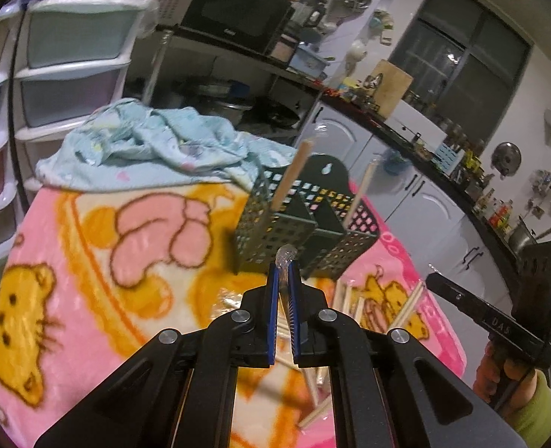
Checking: how far is the spot at pixel (350, 126) from my camera right now? Round it. Answer: About 133 centimeters.
Checking: how far is the spot at pixel (338, 276) from my camera right now? Round it. Answer: About 36 centimeters.
Checking: how far is the spot at pixel (289, 47) from my camera right now? Round it. Answer: About 80 centimeters.
Checking: how far is the spot at pixel (298, 161) from my camera right now? Round it. Answer: About 18 centimeters.
Checking: how far is the spot at pixel (304, 330) from my camera right now? Round it. Answer: About 7 centimeters.
